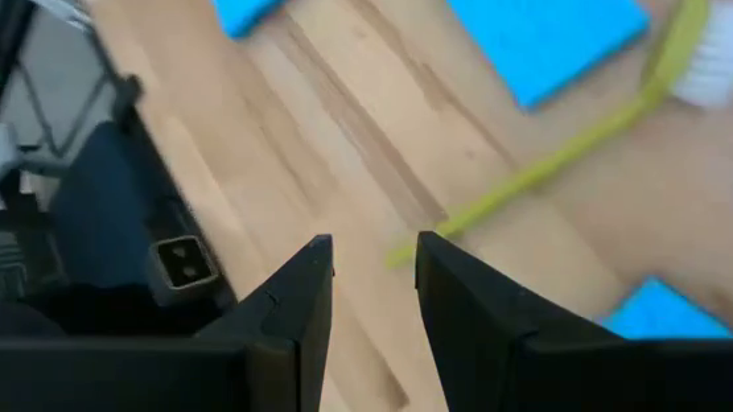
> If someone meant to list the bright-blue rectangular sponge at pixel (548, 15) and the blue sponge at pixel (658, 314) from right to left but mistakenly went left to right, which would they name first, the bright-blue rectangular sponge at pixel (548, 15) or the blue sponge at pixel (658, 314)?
The bright-blue rectangular sponge
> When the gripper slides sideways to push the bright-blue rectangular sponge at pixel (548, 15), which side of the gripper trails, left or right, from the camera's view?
Left
